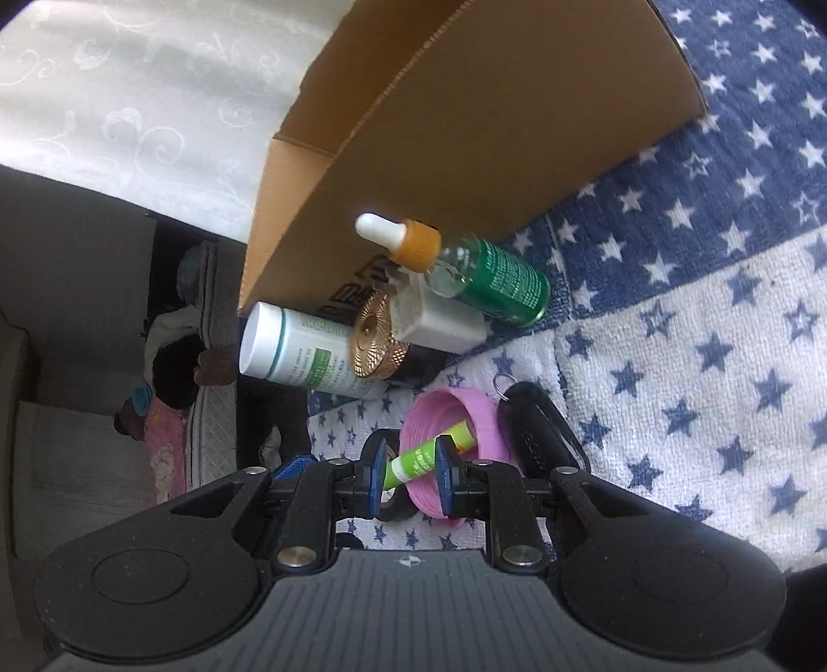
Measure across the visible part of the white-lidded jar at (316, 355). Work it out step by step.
True size ≈ 4.9 cm
Opposite edges: (308, 388), (326, 319)
Size in the image = √((326 - 308)² + (388 - 319)²) = 71 px
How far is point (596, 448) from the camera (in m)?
0.145
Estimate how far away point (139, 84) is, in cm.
36.8
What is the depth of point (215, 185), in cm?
46.3
